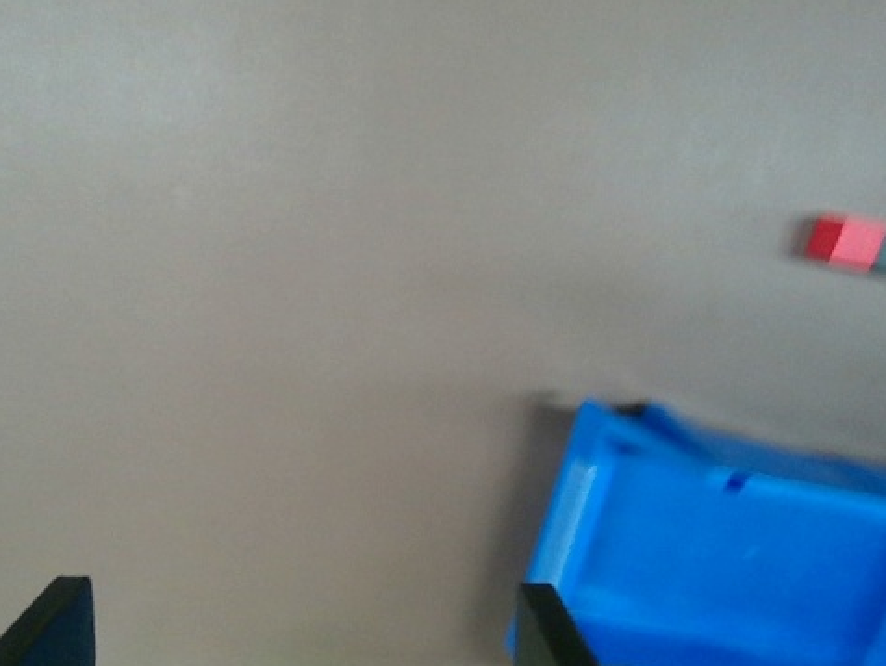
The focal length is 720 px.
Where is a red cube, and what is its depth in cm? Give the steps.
Location: (844, 240)
Edge pixels: (841, 268), (851, 217)
Size in pixels = sqrt((851 - 841)**2 + (268 - 217)**2) = 52 px
Physical size ~ 4.1 cm
Depth = focal length * physical size / size in pixels = 720 * 4.1 / 52 = 56.8 cm
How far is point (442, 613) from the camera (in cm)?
68.8
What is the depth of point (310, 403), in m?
0.64
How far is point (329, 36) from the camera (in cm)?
57.2
